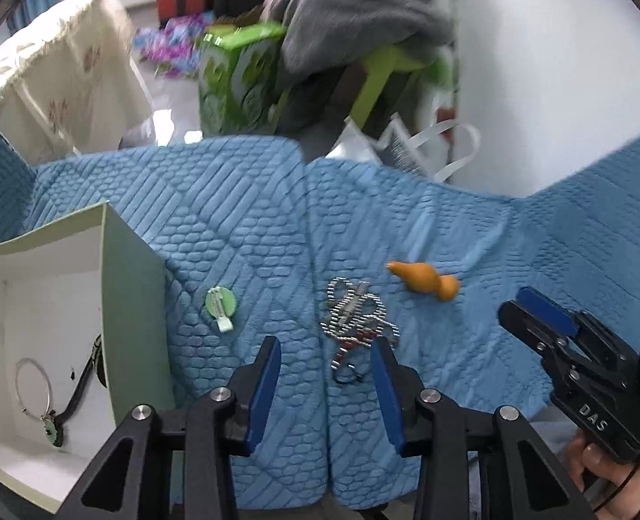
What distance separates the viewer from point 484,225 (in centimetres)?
33.2

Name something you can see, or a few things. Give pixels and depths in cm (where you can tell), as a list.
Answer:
- orange gourd-shaped charm (426, 280): 24.1 cm
- blue quilted cover (249, 230): 23.1 cm
- cloth-draped table (62, 80)
- tangled silver bead chain (356, 323)
- open pale green box (107, 301): 9.4 cm
- small green round clip (221, 304): 19.7 cm

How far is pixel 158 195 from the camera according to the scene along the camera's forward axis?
223 mm

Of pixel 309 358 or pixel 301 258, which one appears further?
pixel 301 258

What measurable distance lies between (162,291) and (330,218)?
6.34 inches

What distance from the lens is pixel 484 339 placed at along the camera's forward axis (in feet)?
0.890

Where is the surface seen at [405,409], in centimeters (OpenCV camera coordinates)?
(2.6, 4.5, 7.0)

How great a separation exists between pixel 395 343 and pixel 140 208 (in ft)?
0.885

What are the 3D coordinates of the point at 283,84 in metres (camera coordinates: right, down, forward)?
(-0.094, -0.445, 0.585)

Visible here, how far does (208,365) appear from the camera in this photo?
0.622 ft

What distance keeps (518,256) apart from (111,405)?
479 mm

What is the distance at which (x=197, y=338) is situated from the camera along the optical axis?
19.4 cm

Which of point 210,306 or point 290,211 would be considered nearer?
point 210,306

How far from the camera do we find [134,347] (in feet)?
0.387

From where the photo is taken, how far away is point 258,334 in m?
0.206

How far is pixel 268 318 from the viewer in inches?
8.36

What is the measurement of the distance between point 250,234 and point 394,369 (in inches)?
6.92

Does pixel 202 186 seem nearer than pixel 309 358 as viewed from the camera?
No
